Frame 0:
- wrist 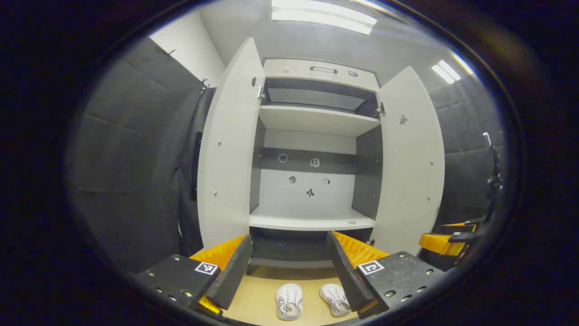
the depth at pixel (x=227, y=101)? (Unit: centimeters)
23.6
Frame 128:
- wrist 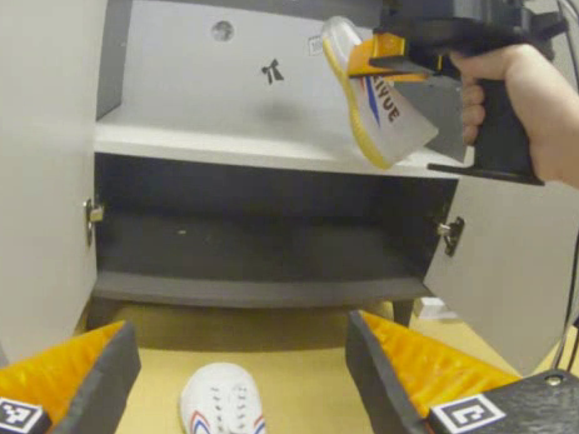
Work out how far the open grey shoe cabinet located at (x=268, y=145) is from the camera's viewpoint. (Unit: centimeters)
45.4
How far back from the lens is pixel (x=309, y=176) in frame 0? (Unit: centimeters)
66.3
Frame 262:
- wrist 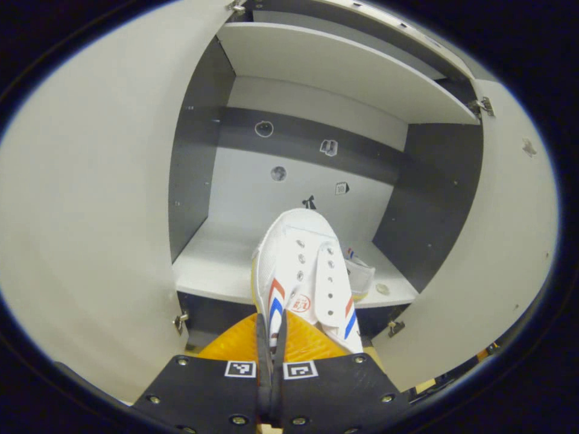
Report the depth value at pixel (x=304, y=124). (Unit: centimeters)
24.6
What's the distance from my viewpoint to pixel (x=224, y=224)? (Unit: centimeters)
29.6
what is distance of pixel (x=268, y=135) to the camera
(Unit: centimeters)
24.3
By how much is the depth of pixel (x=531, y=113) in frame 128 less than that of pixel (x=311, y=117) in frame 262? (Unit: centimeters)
4.1
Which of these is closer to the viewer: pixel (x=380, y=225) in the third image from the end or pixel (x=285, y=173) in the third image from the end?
pixel (x=380, y=225) in the third image from the end
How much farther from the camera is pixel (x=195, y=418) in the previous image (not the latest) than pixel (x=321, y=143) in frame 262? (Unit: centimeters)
11.3
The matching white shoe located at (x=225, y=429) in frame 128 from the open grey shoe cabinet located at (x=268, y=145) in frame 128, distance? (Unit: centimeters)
36.7
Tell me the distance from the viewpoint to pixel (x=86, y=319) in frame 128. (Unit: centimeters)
49.0
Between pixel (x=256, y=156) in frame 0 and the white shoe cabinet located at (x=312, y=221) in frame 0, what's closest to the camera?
white shoe cabinet located at (x=312, y=221) in frame 0
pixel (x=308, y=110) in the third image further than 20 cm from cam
Yes
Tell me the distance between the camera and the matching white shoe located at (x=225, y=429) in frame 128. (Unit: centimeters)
36.6
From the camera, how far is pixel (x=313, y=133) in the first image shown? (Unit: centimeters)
67.7
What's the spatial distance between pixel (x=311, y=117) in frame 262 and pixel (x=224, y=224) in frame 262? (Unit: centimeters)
23.2
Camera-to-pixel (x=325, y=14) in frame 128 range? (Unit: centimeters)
56.8
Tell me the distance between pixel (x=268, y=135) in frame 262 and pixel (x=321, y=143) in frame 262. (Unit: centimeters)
7.8
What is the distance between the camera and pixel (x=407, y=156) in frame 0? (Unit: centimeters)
31.9
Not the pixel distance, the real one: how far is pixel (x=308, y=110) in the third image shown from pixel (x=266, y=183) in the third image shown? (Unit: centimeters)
14.3
